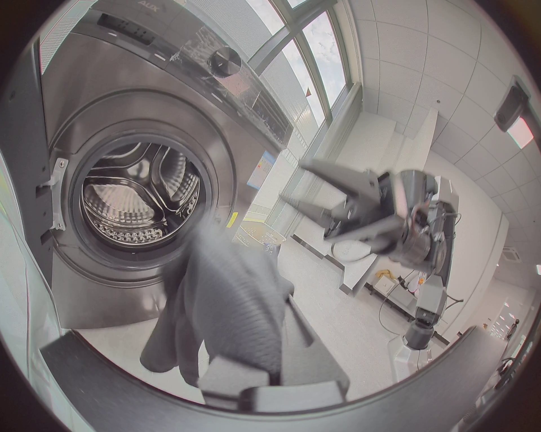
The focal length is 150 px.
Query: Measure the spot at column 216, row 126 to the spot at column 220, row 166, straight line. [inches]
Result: 3.6 inches
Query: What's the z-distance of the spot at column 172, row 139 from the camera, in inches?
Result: 8.5 inches
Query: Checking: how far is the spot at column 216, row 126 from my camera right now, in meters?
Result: 0.260 meters
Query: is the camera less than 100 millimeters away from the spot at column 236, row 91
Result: No
